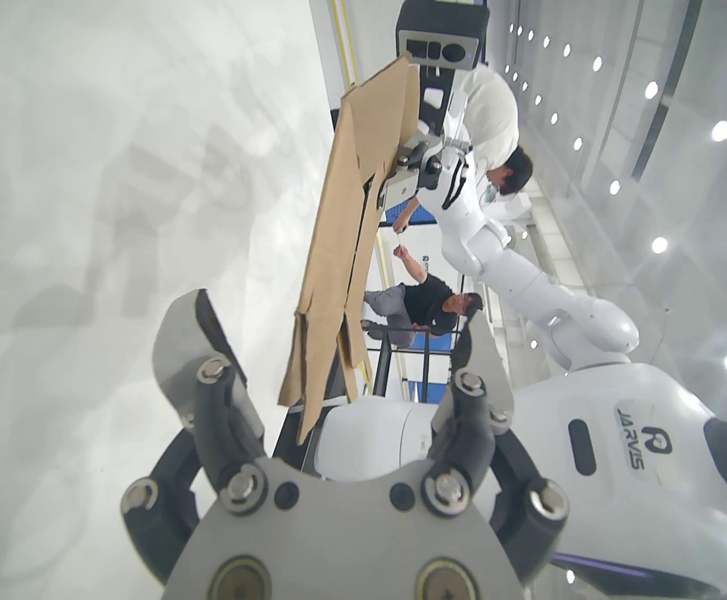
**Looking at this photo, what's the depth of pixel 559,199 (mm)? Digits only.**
4828

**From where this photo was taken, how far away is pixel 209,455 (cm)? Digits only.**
6.6

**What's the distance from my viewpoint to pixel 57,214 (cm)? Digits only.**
14.0

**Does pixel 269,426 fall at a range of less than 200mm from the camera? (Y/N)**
N

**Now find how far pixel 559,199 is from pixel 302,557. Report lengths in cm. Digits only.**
649.3

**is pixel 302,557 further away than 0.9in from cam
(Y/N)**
Y

